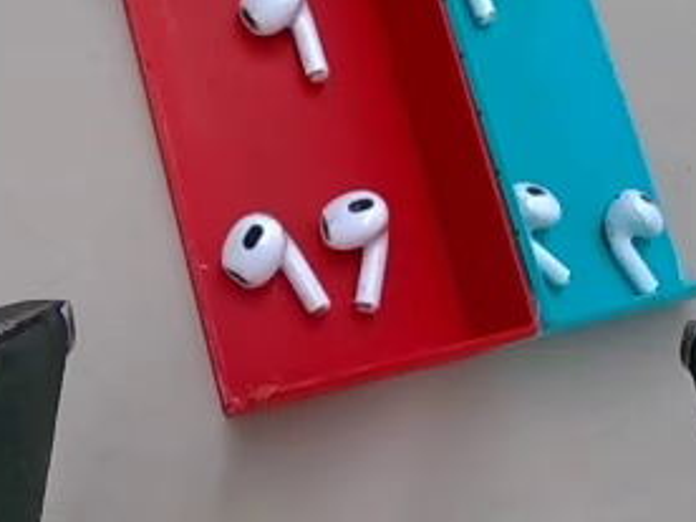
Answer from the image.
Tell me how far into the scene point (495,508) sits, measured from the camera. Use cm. Its depth is about 25.5 cm.
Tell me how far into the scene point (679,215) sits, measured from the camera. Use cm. Its depth is about 30.3 cm.
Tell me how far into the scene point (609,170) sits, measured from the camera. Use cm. Its depth is about 30.0 cm.
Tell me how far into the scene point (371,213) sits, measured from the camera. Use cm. Its depth is about 25.7 cm.
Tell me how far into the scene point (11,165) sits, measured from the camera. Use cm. Its depth is about 23.9 cm.
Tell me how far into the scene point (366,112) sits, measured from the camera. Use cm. Its depth is about 27.7 cm.
